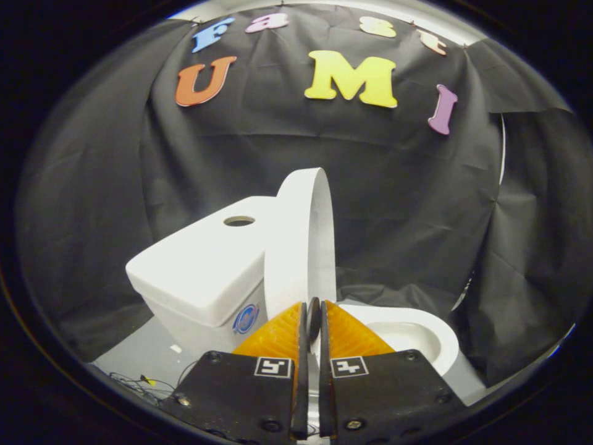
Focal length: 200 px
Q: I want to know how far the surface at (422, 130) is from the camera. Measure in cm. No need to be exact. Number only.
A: 72
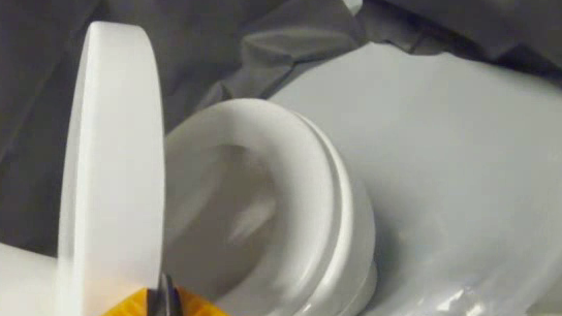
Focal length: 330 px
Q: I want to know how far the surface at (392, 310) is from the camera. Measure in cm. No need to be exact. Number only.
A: 50
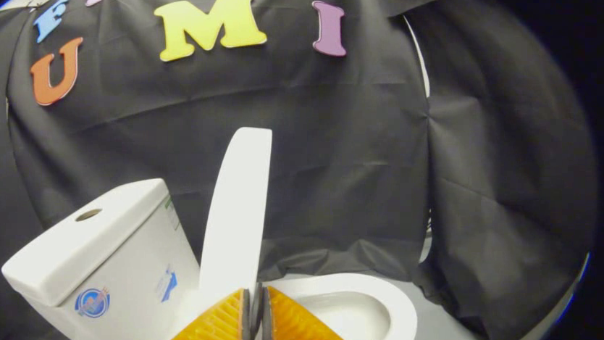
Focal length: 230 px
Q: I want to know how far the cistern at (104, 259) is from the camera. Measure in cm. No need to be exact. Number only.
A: 18
